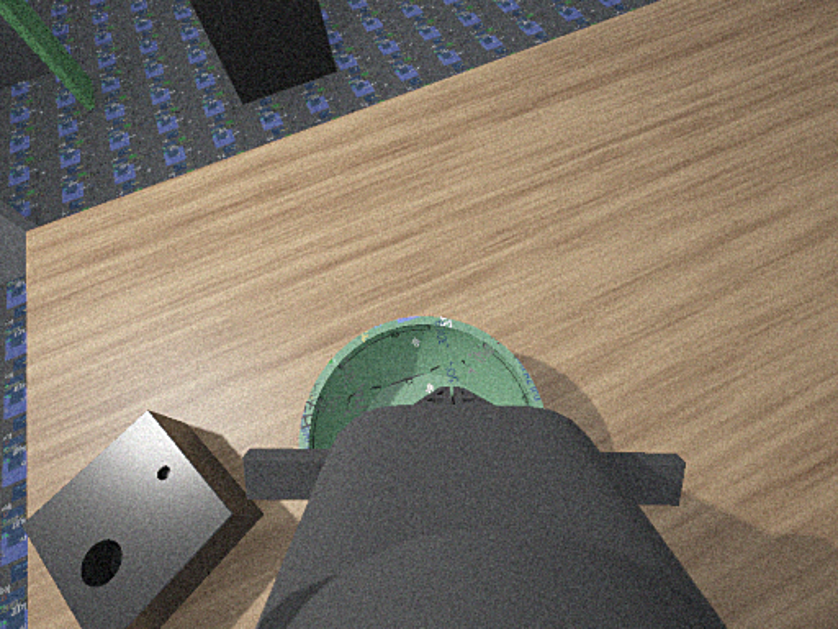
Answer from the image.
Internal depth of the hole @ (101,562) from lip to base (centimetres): 2
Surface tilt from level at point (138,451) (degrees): 0
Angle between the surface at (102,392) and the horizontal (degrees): 0
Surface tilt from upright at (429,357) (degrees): 37
